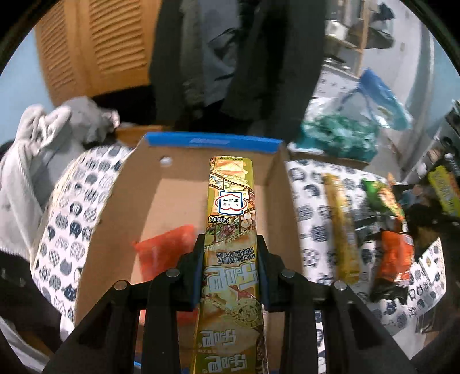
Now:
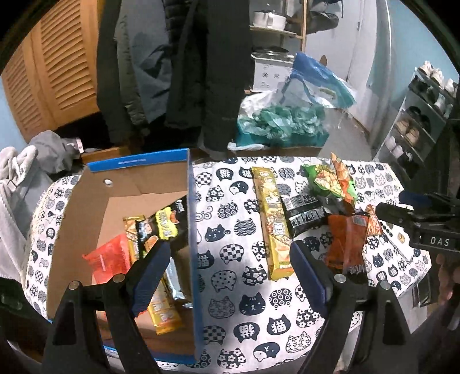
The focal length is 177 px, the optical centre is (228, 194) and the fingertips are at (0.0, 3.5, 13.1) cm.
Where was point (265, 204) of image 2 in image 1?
[340, 213]
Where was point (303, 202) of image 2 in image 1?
[366, 216]
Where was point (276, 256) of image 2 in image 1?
[348, 264]
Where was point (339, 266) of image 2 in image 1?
[390, 278]
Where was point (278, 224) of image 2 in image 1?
[349, 234]
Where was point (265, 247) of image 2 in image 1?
[336, 255]
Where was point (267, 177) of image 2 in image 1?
[339, 186]
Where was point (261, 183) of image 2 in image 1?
[334, 190]
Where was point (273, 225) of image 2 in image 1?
[347, 235]
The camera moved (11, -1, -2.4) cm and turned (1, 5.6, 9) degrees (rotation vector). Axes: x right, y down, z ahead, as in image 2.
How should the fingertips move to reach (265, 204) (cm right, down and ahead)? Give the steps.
In image 1: (340, 213)
Lens distortion: too large to triangulate
Depth ≈ 31.0 cm
Right of the camera = (x - centre x) · depth / focal length = (265 - 228) · 31.0 / 177 = 6.5 cm
Down from the camera = (y - centre y) · depth / focal length = (204 - 194) · 31.0 / 177 = 1.8 cm
Offset = (right, down, depth) - fingertips = (6.5, 1.8, 31.0) - (0.0, 3.5, 13.1) = (6.5, -1.7, 17.9) cm
Between the fingers? no
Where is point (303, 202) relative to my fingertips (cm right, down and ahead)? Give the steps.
In image 1: (366, 216)
Lens distortion: too large to triangulate
Depth ≈ 32.7 cm
Right of the camera ≈ 14.8 cm
Down from the camera ≈ 1.8 cm
Offset = (right, down, depth) - fingertips = (14.8, 1.8, 32.7) - (0.0, 3.5, 13.1) = (14.8, -1.7, 19.6) cm
Between the fingers? no
